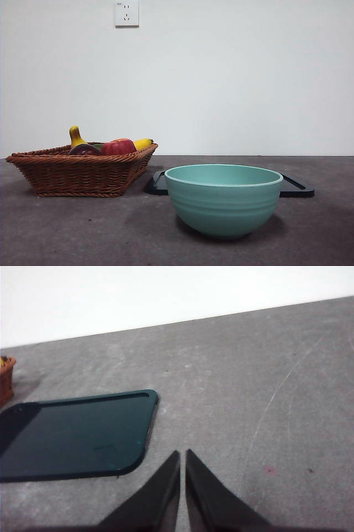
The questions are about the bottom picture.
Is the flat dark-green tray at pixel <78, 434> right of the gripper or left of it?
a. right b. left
b
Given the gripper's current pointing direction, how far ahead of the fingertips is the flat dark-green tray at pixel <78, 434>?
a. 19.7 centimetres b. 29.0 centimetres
a
